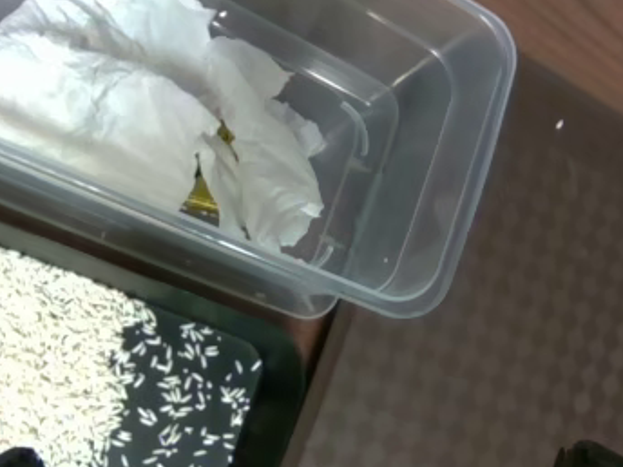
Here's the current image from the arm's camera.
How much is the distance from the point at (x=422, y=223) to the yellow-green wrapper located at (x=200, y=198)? 93 mm
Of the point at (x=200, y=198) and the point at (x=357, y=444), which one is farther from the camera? the point at (x=357, y=444)
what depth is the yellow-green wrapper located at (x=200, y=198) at 247 mm
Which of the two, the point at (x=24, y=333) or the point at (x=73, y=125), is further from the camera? the point at (x=24, y=333)
